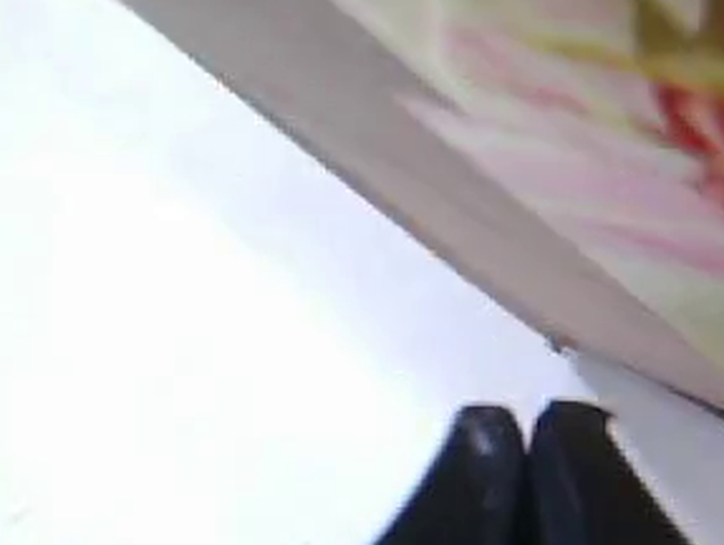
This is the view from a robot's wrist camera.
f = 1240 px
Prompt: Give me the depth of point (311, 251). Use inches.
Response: 10.8

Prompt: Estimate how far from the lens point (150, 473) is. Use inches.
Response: 10.7

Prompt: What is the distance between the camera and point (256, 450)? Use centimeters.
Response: 25.8

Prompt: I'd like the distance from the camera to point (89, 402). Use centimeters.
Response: 29.0

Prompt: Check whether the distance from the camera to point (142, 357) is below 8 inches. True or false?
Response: False.

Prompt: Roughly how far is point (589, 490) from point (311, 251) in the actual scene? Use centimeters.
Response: 18.0

